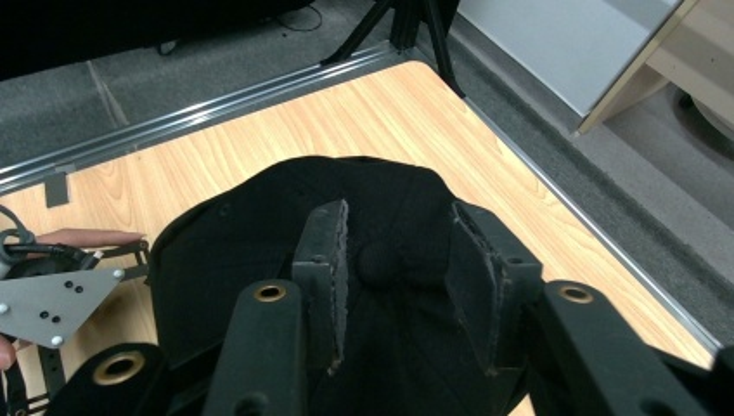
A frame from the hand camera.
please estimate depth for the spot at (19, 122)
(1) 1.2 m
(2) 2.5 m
1
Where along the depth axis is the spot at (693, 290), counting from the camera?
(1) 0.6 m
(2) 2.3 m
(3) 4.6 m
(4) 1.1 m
4
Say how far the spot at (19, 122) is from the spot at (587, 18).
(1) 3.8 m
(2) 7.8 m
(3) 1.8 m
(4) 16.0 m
3
